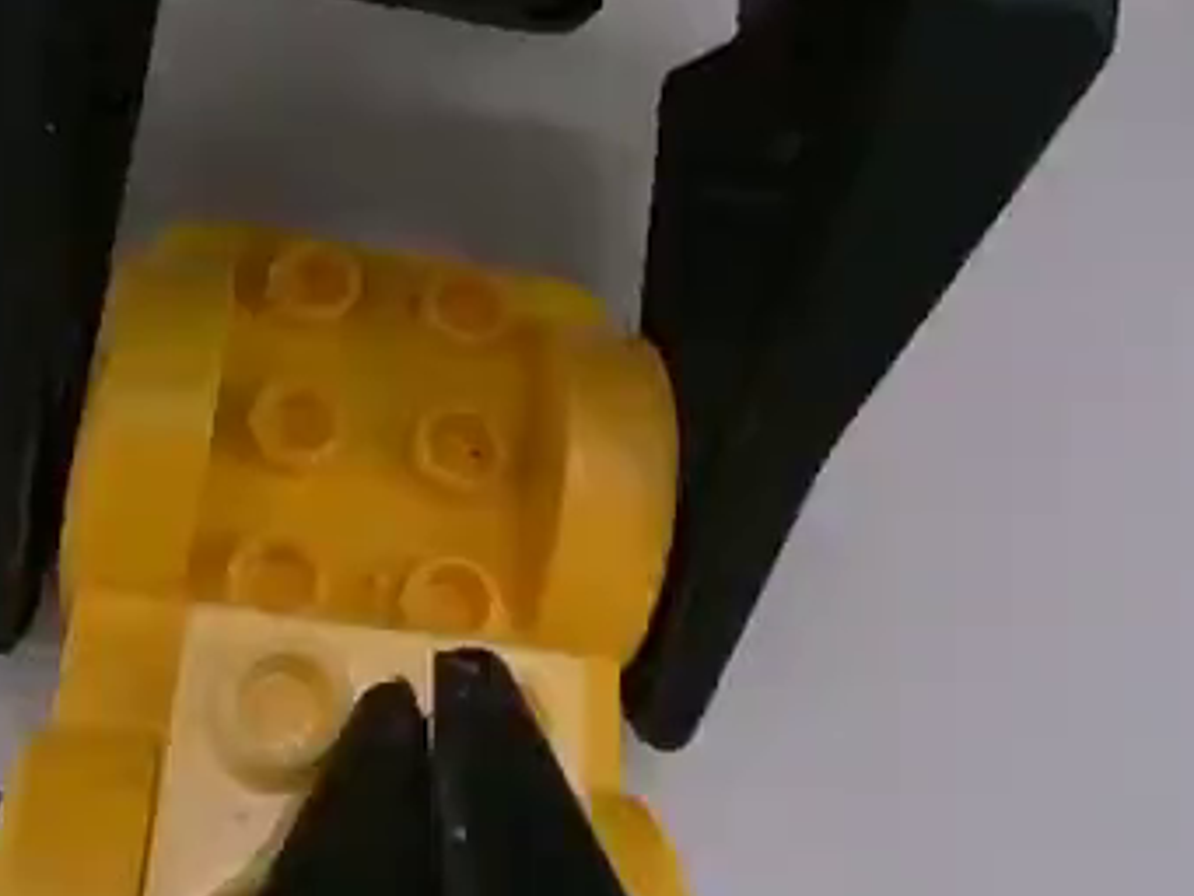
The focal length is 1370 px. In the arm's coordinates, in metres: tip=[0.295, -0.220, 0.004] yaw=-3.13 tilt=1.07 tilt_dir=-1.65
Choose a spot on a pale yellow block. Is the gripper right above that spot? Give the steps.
Pale yellow block: pixel (274, 701)
Where the gripper would land: (354, 870)
Gap right in the picture ≈ -0.010 m
Gap up in the picture ≈ 0.005 m
Picture right, in the arm's axes = (cos(yaw), sin(yaw)) = (cos(-3.13), sin(-3.13)) = (-1.000, -0.012)
Picture up, in the arm's axes = (-sin(yaw), cos(yaw)) = (0.012, -1.000)
Move = gap right × picture right + gap up × picture up = -0.010 × (-1.000, -0.012) + 0.005 × (0.012, -1.000) = (0.010, -0.005) m
Target = tip + move = (0.295, -0.220) + (0.010, -0.005) = (0.305, -0.225) m
Distance to move = √(0.010² + (-0.005)²) = 0.011 m
Lined up (within 0.02 m)? 0.011 < 0.02, so yes
